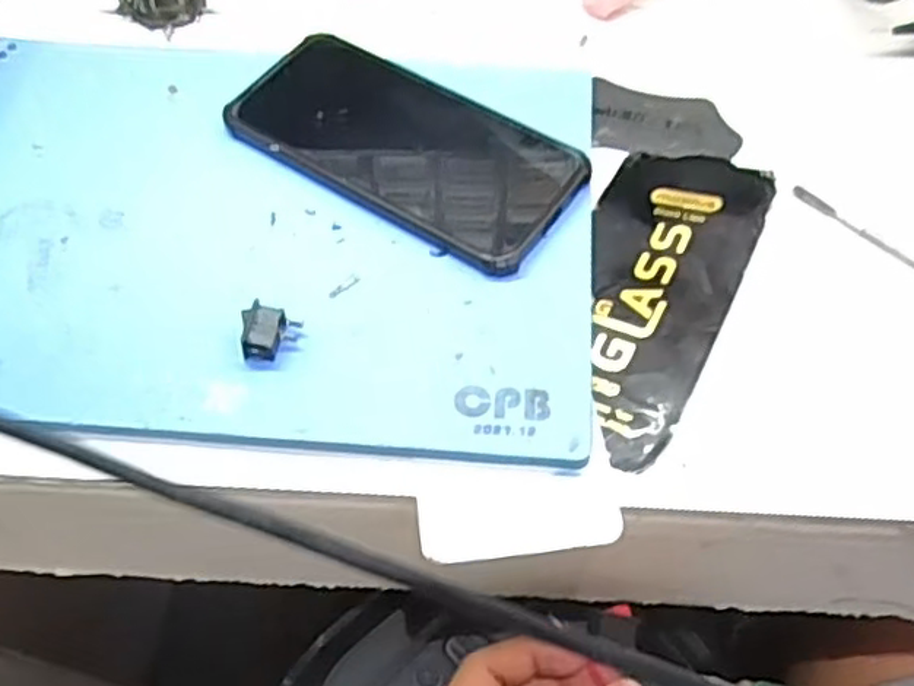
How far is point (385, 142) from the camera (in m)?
0.394
